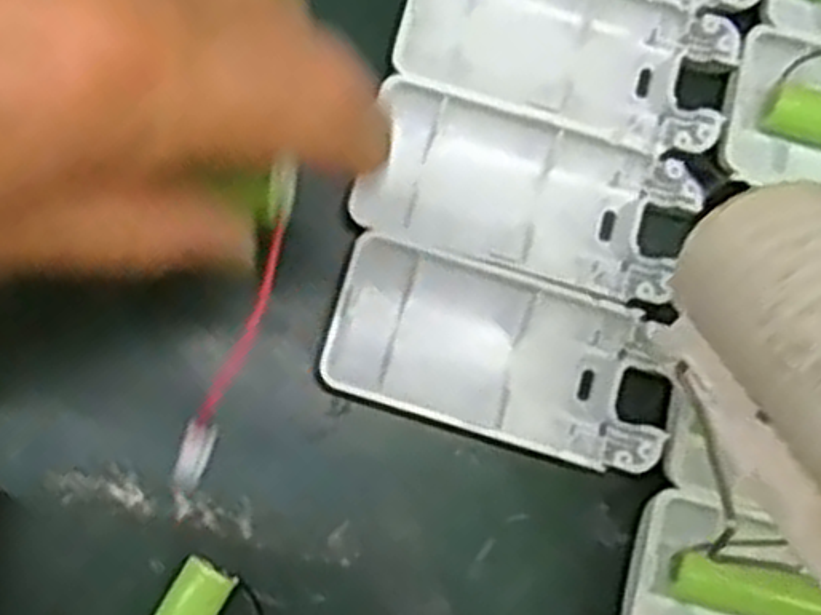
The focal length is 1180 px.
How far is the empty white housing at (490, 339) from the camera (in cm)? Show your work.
Endpoints: (326, 332), (666, 436)
Real span ≈ 9.9 cm
Apparent span = sqrt((666 - 326)^2 + (436 - 332)^2) = 356 px
Distance from the camera = focal length * real span / apparent span = 1180 * 9.9 / 356 = 32.8 cm
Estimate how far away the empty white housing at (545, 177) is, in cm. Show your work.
Endpoints: (354, 183), (671, 277)
Real span ≈ 9.4 cm
Apparent span = sqrt((671 - 354)^2 + (277 - 183)^2) = 331 px
Distance from the camera = focal length * real span / apparent span = 1180 * 9.4 / 331 = 33.5 cm
